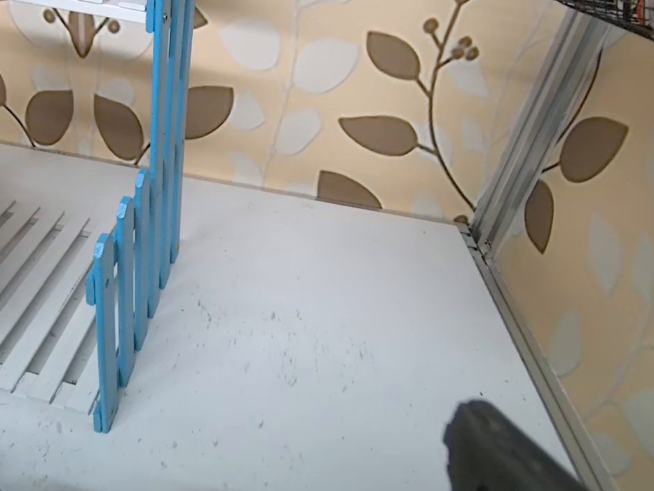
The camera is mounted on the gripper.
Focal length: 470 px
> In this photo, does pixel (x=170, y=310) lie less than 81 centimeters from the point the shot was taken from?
Yep
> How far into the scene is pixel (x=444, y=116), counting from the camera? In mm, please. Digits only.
657
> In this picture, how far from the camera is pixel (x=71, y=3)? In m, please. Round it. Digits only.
0.26
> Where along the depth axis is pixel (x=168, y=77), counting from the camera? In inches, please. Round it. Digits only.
13
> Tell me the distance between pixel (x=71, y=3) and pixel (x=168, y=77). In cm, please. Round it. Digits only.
9
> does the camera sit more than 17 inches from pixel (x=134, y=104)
Yep
